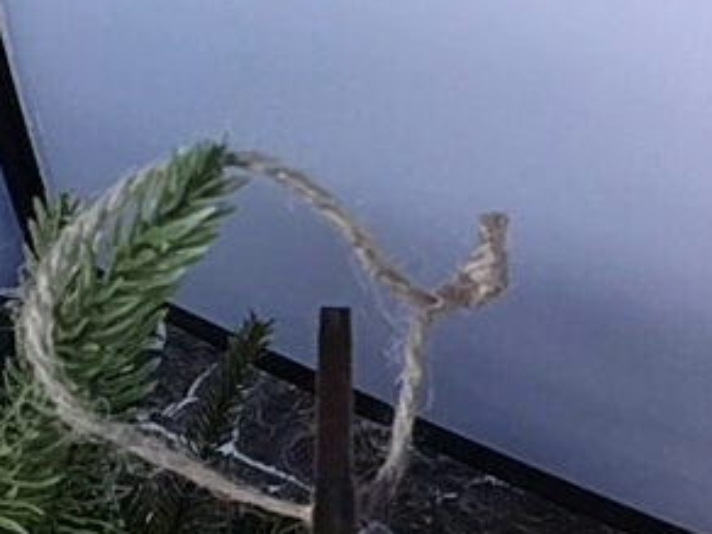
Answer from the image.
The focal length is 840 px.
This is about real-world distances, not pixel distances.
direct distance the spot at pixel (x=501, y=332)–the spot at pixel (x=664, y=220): 15.9 centimetres
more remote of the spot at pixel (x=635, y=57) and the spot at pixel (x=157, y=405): the spot at pixel (x=157, y=405)
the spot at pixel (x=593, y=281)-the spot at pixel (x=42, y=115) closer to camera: the spot at pixel (x=593, y=281)
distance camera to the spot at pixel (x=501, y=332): 57.2 centimetres
